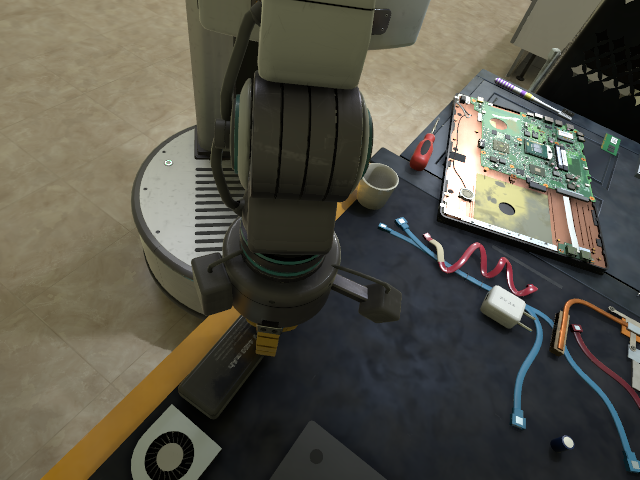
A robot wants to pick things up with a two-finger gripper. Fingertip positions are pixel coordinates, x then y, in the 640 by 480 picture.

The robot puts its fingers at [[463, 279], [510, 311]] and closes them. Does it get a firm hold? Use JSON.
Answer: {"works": false, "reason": "finger_hits_object"}

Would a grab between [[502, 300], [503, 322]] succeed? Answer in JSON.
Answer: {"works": false, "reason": "too_narrow"}

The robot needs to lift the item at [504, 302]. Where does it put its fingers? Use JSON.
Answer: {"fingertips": [[475, 293], [537, 333]]}

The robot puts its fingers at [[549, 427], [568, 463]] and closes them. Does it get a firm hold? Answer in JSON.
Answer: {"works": true}

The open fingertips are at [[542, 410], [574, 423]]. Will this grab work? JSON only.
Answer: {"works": false, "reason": "misses"}

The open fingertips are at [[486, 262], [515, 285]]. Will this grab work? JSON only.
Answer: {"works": true}

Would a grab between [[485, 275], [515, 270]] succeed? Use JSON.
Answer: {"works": false, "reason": "slips"}

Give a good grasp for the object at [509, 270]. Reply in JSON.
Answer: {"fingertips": [[483, 266], [518, 279]]}

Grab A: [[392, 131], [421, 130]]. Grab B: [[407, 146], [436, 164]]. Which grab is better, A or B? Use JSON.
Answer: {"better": "B", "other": "misses"}

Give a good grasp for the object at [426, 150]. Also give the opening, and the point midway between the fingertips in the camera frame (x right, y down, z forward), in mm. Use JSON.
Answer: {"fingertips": [[408, 148], [435, 160]], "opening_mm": 48, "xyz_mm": [169, -142, 667]}

